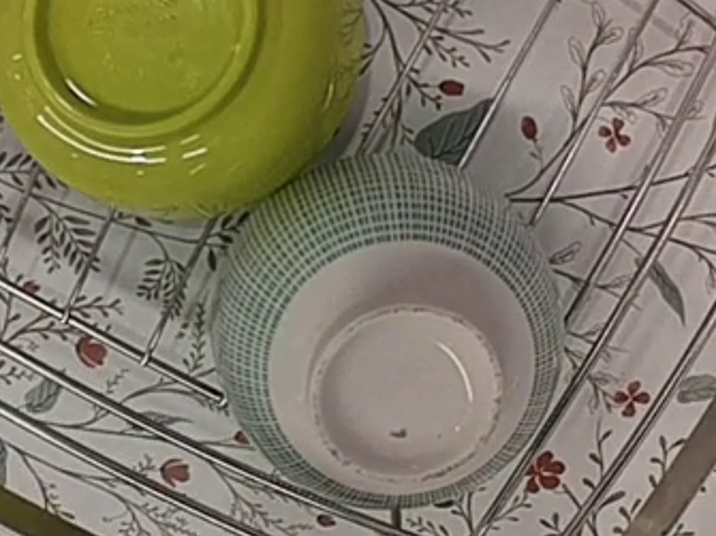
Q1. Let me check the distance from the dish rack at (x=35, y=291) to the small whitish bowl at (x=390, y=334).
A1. 14.6 cm

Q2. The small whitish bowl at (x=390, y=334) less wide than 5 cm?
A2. no

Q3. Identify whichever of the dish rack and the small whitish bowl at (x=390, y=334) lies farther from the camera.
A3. the dish rack

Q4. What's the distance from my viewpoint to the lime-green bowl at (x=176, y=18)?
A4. 16.3 cm

